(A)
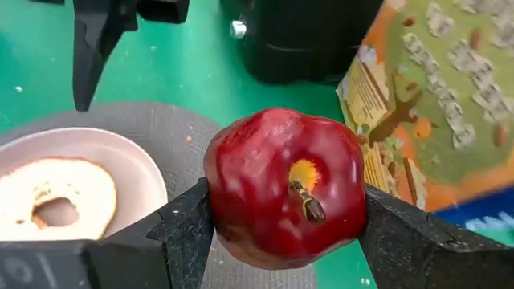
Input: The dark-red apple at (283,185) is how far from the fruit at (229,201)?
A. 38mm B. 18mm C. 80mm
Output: B
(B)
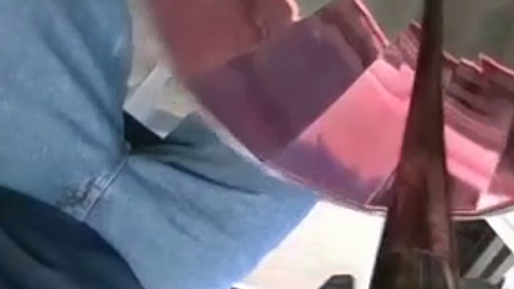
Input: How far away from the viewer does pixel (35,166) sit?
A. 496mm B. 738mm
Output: B
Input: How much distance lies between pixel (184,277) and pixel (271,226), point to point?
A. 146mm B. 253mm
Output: A
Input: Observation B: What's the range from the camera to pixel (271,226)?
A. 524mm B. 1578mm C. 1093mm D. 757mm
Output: D
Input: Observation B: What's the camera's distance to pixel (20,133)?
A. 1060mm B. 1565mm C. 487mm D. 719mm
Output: D
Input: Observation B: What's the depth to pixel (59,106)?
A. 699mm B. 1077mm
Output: A
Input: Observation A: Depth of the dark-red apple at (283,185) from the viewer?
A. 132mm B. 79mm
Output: B
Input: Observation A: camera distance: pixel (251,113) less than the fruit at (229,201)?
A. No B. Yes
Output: A
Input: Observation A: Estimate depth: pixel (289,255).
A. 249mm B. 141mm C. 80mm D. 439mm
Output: C
